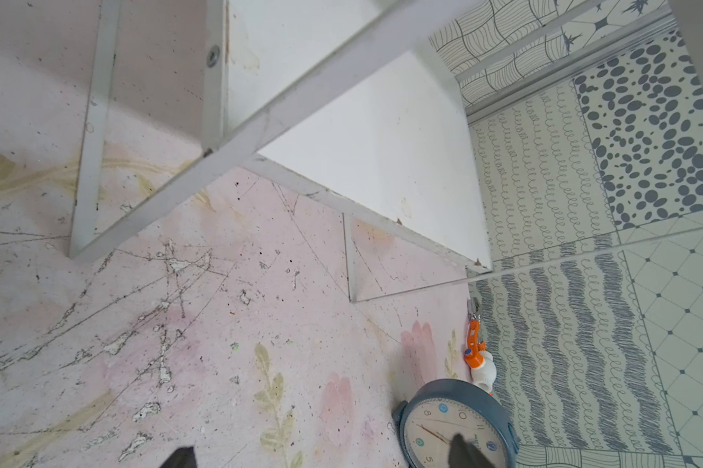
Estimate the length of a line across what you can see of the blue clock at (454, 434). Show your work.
Real size: about 12.9 cm
Edge pixels: (401, 448), (509, 420)
Apparent size = sqrt((509 - 401)^2 + (448 - 420)^2) = 112 px
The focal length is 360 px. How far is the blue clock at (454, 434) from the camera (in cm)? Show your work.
Distance from the camera = focal length * real size / apparent size = 360 * 12.9 / 112 = 41.5 cm
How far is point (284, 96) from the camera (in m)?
0.099
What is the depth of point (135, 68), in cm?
28.0
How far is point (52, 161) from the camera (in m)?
0.223
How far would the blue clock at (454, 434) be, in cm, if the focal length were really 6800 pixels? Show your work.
Distance from the camera = focal length * real size / apparent size = 6800 * 12.9 / 112 = 783.2 cm
